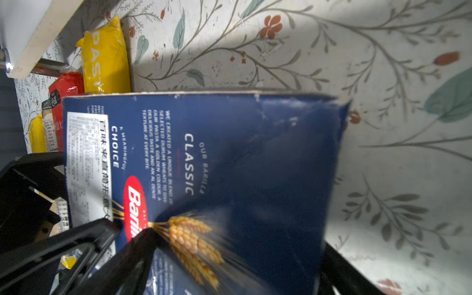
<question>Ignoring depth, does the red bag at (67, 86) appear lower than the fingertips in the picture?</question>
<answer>No.</answer>
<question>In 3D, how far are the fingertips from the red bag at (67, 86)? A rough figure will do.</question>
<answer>I'd put it at 30 cm.</answer>
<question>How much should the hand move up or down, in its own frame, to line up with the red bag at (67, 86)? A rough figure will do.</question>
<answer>Move the gripper 5 cm up.</answer>
